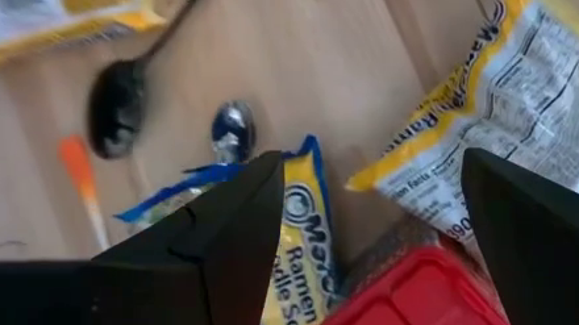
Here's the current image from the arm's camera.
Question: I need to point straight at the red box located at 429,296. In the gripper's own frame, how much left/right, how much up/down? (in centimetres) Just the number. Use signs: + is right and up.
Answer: [2.0, -6.2]

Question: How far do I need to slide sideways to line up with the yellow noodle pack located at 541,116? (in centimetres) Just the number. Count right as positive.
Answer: 6.8

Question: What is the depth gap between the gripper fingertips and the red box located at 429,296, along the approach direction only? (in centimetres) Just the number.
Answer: 2.1

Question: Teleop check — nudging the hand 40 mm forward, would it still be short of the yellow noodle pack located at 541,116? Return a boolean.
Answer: true

